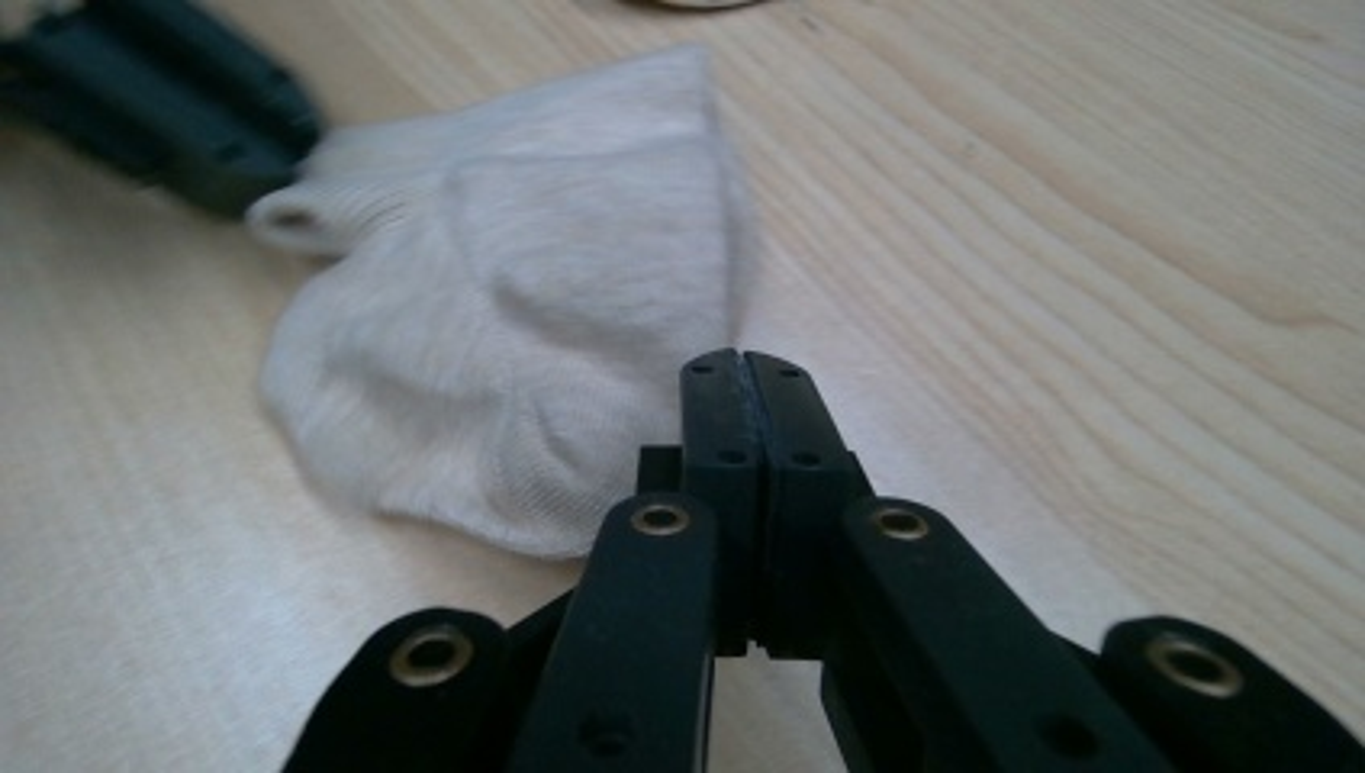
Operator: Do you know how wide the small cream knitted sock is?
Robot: Approx. 7.6 centimeters
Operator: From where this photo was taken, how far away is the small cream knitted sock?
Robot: Approx. 10.7 centimeters
